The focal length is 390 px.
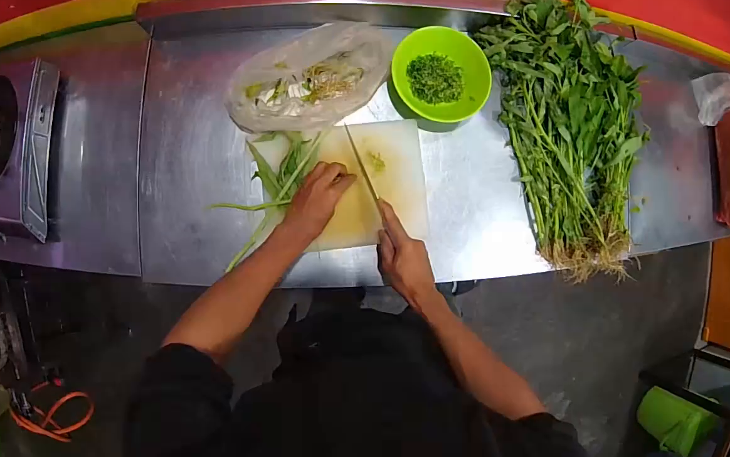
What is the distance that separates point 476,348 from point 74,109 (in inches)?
33.71

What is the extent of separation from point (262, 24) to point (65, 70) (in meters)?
0.463

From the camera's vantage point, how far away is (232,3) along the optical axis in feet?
1.834

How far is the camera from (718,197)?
76.0cm

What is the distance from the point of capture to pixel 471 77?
61.9cm

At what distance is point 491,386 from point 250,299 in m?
0.319

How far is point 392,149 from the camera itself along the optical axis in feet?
2.110

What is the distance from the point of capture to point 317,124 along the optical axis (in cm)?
62.8

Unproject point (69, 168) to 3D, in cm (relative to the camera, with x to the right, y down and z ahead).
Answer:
(-59.9, -9.6, 60.0)

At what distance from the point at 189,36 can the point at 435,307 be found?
2.145 ft

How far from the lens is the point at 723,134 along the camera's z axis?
67.1 centimetres

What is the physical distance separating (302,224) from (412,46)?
0.368 m

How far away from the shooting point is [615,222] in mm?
628

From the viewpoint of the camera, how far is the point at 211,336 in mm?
392

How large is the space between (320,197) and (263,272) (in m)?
0.137

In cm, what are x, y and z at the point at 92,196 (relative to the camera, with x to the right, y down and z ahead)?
(-53.0, -4.2, 61.0)

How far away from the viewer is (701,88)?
0.667 meters

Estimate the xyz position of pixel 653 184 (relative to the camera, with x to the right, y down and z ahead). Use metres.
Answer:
(0.671, -0.080, 0.707)

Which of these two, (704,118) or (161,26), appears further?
(704,118)
